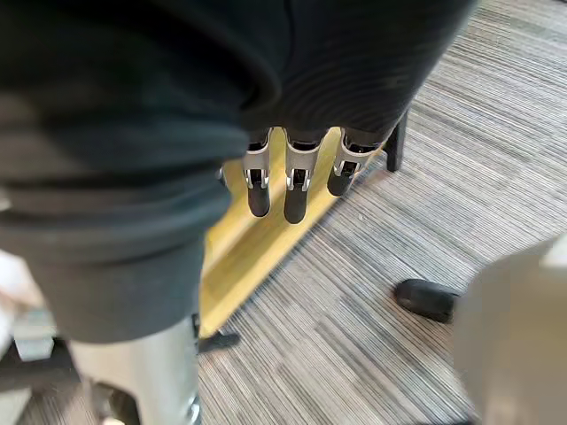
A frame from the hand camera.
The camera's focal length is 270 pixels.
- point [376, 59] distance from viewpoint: 5cm
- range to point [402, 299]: 50cm
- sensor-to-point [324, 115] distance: 7cm
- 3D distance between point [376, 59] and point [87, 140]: 5cm
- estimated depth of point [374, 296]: 53cm
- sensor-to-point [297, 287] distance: 59cm
